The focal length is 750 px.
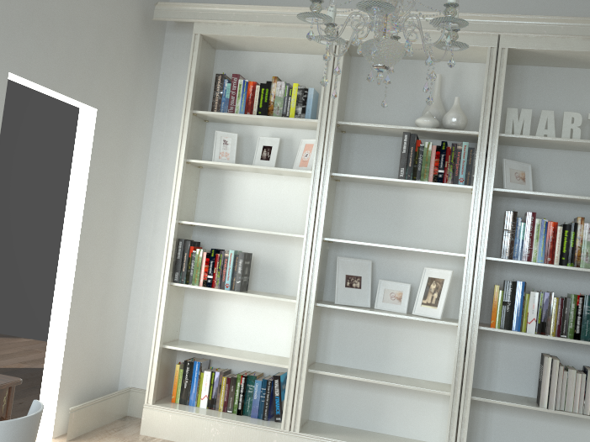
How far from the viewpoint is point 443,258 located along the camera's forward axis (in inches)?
189

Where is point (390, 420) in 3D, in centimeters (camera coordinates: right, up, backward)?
(61, -127, -481)

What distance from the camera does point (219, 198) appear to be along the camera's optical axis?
517cm

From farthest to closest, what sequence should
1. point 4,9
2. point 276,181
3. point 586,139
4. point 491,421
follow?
1. point 276,181
2. point 491,421
3. point 586,139
4. point 4,9

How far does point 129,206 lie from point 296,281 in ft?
4.12

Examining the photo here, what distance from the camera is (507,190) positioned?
4.41 m

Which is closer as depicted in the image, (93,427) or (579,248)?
(579,248)

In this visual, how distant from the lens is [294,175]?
16.2ft

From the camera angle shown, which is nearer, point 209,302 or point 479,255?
point 479,255

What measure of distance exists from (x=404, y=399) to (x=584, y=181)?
1762 millimetres

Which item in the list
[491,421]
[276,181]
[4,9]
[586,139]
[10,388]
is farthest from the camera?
[276,181]

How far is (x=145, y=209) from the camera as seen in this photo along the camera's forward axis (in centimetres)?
528

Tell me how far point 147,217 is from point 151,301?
59cm

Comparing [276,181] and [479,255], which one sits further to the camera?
[276,181]

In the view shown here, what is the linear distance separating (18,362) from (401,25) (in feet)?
17.2

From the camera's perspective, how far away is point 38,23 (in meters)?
3.82

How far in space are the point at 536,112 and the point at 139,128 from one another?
2.62m

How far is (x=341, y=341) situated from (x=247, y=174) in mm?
1296

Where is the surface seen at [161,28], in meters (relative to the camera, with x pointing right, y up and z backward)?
(-0.95, 1.37, -5.25)

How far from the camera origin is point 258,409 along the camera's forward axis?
478cm

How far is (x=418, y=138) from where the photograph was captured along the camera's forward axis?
185 inches

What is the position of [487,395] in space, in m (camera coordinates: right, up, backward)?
(1.14, -1.04, -4.50)

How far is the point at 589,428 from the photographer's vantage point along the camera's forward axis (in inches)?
179
